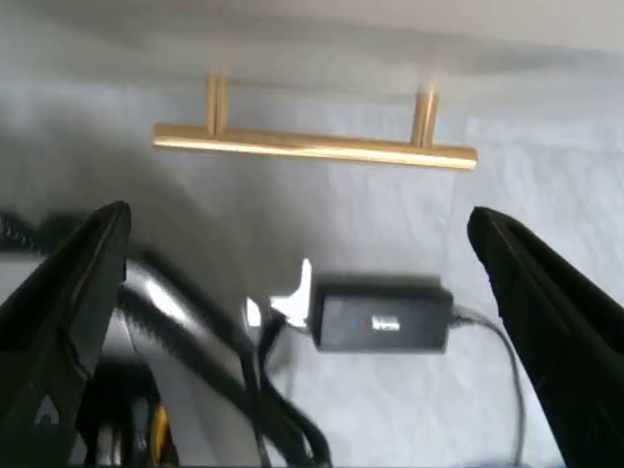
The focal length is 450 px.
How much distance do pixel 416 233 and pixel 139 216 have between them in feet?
1.298

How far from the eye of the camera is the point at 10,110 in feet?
1.740

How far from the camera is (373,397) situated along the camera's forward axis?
744mm

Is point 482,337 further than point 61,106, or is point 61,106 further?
point 482,337

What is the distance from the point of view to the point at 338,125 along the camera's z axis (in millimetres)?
602

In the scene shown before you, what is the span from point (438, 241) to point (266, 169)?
27.8 centimetres

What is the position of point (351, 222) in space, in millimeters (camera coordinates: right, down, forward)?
(55, -17, 652)

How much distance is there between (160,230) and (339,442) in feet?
1.511

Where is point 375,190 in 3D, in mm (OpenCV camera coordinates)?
(88, -61, 645)

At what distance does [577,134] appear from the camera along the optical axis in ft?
2.276

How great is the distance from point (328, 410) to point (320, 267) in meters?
0.249

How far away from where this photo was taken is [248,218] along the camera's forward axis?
62.2 centimetres

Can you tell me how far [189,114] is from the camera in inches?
22.45

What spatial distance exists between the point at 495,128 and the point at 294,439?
1.620 feet

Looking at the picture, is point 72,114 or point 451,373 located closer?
point 72,114

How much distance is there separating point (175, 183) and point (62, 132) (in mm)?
156

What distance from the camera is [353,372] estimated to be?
723mm

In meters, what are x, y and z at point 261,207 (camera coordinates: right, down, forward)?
(-0.072, -0.037, 0.621)

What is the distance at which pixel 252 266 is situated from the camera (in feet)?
2.117

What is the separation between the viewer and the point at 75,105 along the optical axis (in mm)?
542
